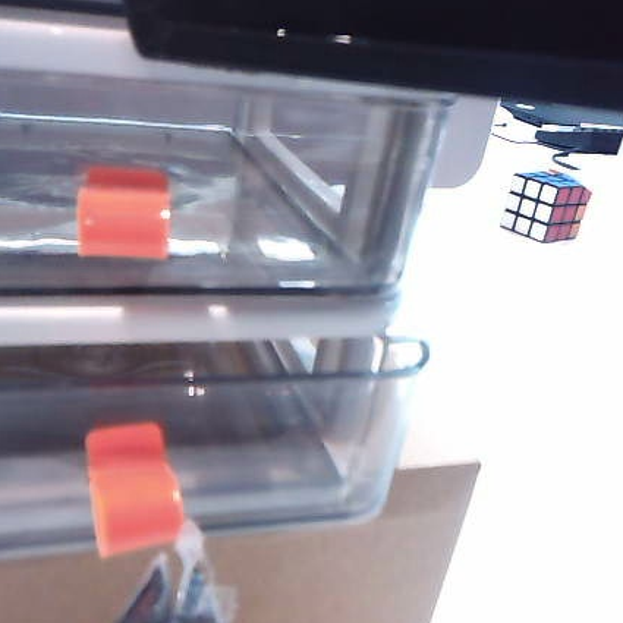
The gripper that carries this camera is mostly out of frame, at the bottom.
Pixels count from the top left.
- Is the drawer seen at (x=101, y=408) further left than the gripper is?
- yes
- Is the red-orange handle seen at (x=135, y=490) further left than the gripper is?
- yes
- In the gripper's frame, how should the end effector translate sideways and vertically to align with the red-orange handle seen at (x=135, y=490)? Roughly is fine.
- left by 2 centimetres and down by 3 centimetres
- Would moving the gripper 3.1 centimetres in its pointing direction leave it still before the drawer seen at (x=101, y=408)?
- yes
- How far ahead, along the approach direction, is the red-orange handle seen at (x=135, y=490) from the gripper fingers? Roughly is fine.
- 5 centimetres
